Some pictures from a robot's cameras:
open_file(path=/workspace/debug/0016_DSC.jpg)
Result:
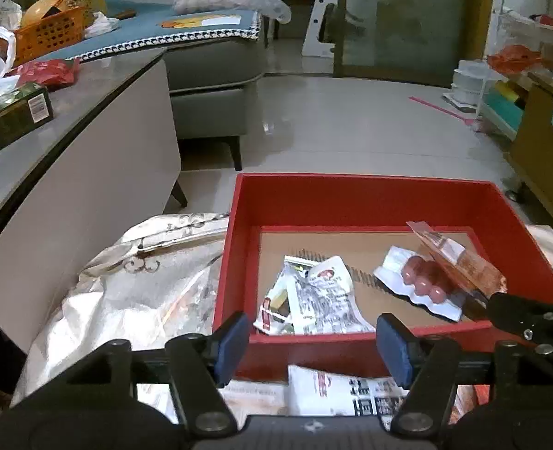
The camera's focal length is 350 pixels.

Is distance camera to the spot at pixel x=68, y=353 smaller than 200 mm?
no

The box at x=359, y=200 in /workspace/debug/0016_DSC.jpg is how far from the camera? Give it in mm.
around 354 mm

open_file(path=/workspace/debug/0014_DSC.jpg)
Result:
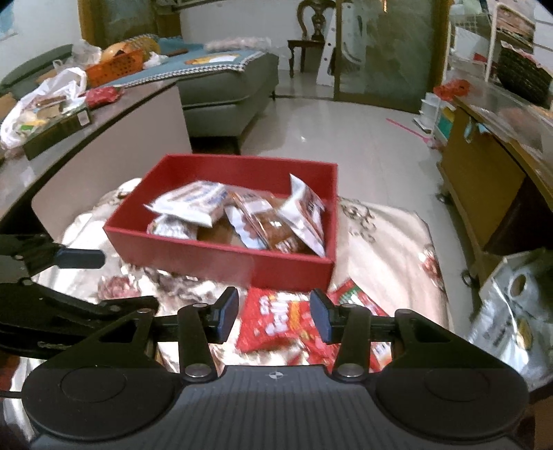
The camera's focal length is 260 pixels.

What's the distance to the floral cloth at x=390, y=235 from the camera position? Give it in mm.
around 352 mm

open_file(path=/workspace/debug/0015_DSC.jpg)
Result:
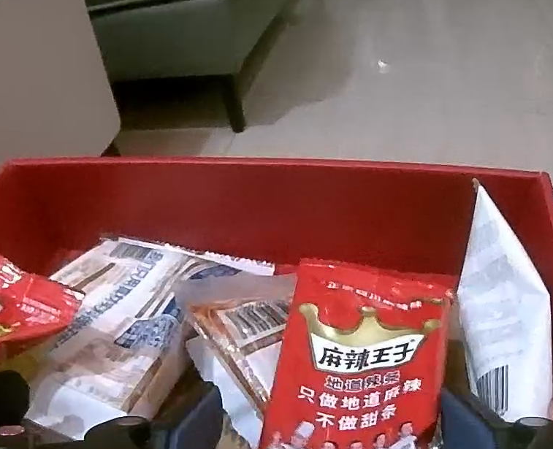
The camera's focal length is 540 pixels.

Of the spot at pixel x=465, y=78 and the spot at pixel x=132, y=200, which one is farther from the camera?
the spot at pixel x=465, y=78

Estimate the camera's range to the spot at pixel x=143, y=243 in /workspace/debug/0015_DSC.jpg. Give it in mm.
around 291 mm

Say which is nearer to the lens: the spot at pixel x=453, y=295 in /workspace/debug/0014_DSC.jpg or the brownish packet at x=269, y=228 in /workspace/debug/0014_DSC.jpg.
the brownish packet at x=269, y=228 in /workspace/debug/0014_DSC.jpg

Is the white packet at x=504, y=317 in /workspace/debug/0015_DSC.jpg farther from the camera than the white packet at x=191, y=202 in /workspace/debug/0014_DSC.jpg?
no

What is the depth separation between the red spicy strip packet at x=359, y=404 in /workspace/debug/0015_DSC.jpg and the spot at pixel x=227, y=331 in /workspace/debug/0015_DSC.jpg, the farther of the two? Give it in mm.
around 41 mm

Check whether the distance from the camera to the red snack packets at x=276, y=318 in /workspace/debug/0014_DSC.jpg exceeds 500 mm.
no

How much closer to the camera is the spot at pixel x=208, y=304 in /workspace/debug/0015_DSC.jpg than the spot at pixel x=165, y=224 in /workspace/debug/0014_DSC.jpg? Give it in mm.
139 mm

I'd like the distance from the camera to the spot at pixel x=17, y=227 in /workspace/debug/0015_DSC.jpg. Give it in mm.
around 289 mm

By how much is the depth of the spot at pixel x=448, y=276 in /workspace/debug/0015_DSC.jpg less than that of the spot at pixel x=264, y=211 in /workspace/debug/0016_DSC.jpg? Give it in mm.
106 mm

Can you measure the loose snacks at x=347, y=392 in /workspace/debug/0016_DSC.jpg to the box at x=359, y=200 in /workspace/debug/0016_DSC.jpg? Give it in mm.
around 207 mm

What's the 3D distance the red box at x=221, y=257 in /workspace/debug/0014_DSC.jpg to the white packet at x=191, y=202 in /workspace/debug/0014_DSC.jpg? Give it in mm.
around 102 mm

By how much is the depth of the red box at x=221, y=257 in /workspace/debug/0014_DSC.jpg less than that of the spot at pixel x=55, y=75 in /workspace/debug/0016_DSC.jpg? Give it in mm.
193 mm

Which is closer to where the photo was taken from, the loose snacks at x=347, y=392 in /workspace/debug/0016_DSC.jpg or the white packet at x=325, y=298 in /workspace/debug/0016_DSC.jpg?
the loose snacks

